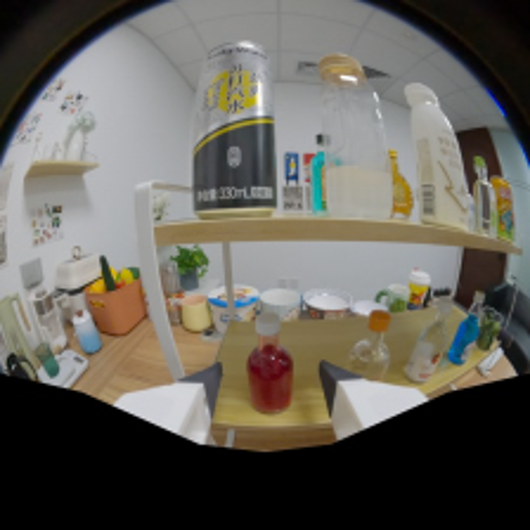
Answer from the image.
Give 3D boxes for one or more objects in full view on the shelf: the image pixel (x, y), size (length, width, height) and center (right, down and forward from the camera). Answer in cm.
- red liquid bottle: [270, 365]; [3.4, 1.6, 10.3]; [0.4, 8.7, 14.3] cm

